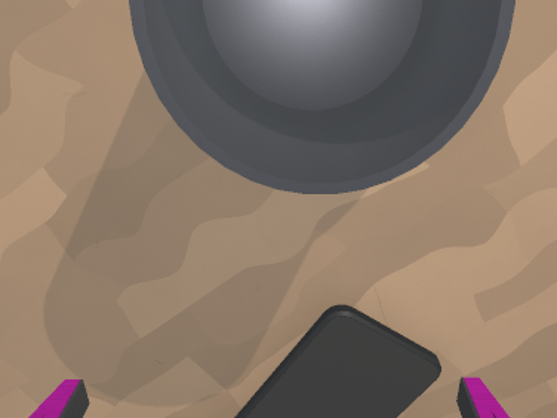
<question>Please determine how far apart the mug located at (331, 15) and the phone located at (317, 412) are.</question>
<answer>Around 0.184 metres</answer>
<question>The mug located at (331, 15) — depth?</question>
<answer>Around 0.176 metres</answer>
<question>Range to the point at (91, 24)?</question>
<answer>Around 0.184 metres</answer>
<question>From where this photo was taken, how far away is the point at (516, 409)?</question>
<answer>Around 0.256 metres</answer>
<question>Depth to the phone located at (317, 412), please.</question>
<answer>Around 0.249 metres</answer>
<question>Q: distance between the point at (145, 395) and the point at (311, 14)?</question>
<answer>Around 0.197 metres</answer>
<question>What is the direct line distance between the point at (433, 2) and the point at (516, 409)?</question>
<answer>Around 0.213 metres</answer>
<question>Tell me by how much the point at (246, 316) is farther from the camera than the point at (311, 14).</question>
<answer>Around 0.059 metres</answer>
